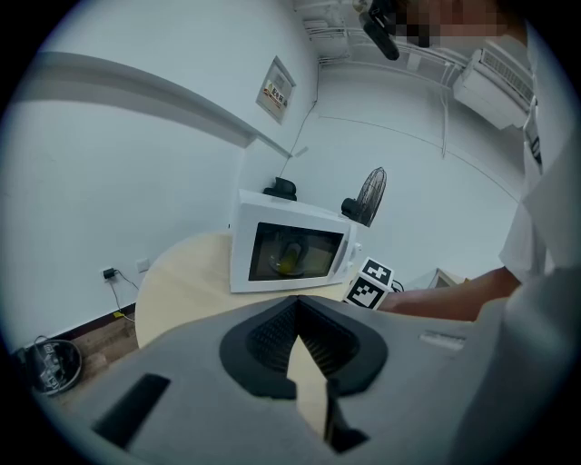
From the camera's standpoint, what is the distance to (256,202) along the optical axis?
0.980ft

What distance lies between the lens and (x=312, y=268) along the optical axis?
426mm

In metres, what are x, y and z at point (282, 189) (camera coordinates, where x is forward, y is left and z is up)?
(1.536, 0.129, 0.472)

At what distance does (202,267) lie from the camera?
397mm

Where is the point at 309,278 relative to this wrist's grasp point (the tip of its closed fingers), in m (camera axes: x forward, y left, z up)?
(0.322, -0.041, -0.104)

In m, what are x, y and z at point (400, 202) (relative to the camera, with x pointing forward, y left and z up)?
(1.315, -1.213, 0.321)

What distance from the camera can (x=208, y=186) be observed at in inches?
38.42

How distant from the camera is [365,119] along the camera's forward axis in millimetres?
1300

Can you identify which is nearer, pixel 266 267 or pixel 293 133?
pixel 266 267

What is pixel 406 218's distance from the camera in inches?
51.77

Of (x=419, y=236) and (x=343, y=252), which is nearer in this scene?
(x=343, y=252)

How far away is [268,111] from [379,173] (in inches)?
44.30

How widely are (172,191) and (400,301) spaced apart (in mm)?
1219

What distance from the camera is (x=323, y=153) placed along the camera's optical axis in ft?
5.115

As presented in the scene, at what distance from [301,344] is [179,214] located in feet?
3.601

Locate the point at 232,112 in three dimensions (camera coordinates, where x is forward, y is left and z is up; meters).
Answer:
(0.735, 0.427, 0.827)

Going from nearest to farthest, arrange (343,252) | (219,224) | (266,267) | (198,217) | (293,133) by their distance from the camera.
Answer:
(266,267) → (343,252) → (198,217) → (219,224) → (293,133)

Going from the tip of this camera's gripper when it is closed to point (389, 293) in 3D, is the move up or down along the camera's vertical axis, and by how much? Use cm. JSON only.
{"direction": "down", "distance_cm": 7.2}

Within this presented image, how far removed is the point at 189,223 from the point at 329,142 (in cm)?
174.9

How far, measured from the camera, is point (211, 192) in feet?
3.356

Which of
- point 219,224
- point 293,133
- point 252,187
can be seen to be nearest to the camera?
point 219,224

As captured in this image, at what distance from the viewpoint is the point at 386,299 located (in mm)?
218

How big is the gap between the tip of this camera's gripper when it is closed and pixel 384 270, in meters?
0.205

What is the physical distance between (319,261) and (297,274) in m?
0.081

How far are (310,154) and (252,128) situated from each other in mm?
857

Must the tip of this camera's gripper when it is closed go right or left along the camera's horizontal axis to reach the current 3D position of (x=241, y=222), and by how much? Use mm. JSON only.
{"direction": "left", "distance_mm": 119}

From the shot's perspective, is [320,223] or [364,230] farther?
[364,230]
